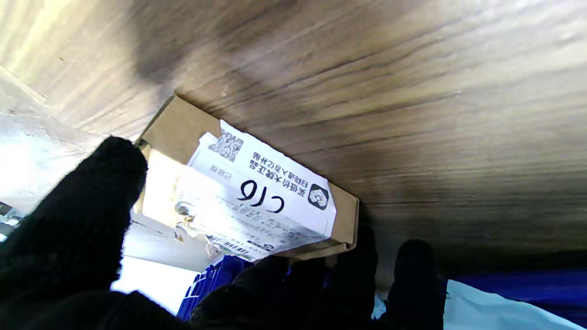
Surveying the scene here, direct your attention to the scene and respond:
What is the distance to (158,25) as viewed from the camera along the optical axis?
0.089m

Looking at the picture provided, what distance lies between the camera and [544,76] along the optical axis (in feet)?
0.220

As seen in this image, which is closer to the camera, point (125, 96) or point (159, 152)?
point (159, 152)

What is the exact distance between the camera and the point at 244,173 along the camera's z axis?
0.334 ft

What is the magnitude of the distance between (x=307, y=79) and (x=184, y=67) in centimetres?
5.1

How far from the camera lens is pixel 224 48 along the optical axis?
0.089m

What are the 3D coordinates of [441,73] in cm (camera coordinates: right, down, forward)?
(4.8, -2.9, 7.5)

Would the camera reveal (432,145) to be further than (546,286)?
No

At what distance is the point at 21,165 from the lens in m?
0.286

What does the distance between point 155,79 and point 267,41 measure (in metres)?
0.059

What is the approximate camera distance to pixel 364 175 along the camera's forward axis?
122 millimetres

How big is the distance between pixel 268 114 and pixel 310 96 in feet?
0.073

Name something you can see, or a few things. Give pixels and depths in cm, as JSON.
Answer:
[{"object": "white label", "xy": [257, 196], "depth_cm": 10.1}]

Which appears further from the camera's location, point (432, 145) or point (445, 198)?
point (445, 198)

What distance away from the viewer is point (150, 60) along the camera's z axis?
103 millimetres

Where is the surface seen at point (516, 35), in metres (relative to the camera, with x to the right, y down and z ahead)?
(0.059, -0.034, 0.062)

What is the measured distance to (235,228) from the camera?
0.121 meters

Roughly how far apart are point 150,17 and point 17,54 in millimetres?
96
